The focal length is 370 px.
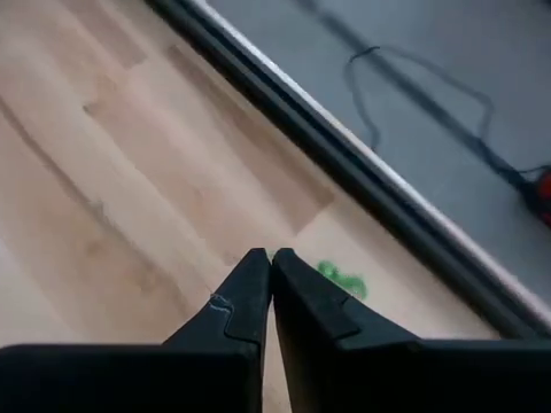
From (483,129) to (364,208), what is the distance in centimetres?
100.9

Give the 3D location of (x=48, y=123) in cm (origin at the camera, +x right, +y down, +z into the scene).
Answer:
(-15.5, -5.7, 24.1)

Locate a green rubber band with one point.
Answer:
(340, 275)

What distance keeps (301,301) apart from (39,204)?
207mm

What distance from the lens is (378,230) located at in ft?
0.86

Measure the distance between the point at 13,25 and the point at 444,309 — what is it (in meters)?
0.37

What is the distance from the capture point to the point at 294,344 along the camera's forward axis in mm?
83

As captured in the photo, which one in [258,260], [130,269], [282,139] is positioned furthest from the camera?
[282,139]

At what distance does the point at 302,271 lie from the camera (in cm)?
9.0

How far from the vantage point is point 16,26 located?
268mm

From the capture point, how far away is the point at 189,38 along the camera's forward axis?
300 mm

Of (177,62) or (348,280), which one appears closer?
(348,280)

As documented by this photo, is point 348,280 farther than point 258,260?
Yes

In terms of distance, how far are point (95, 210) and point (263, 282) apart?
179 millimetres

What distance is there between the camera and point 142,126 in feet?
0.84

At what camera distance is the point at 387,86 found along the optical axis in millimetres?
1093

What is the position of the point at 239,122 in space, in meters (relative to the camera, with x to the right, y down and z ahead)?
(-0.027, -0.062, 0.274)

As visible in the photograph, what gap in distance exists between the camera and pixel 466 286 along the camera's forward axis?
24.3 cm
